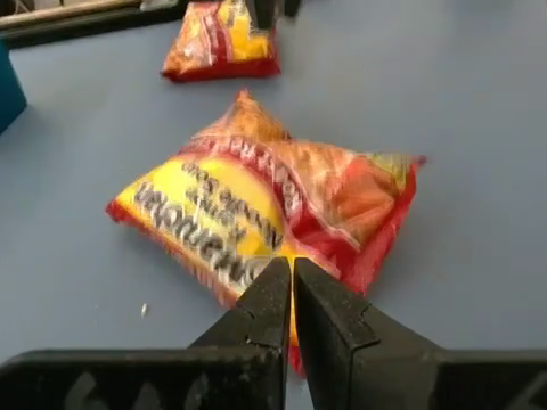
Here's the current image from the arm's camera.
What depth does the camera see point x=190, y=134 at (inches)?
11.3 in.
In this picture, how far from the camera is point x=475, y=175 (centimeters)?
22.3 cm.
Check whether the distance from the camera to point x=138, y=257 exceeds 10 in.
No.
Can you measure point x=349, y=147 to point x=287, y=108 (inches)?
2.8 in.
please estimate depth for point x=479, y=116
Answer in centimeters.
26.4 cm.
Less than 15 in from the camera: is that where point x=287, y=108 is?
Yes.
